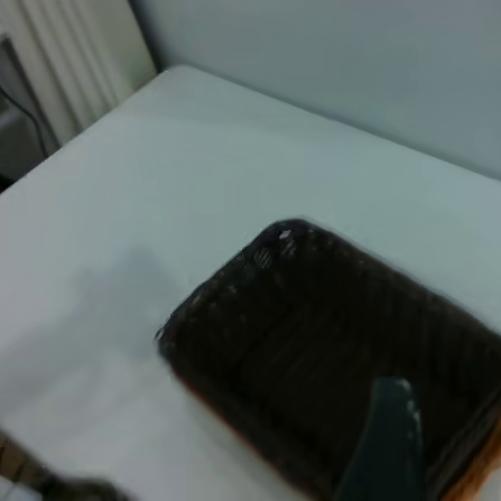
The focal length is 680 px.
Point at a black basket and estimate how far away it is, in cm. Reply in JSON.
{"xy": [311, 345], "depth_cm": 73.1}
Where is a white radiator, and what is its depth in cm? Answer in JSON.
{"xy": [64, 42], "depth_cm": 103.3}
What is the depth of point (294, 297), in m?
0.76
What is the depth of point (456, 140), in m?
0.89
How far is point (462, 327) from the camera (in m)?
0.59
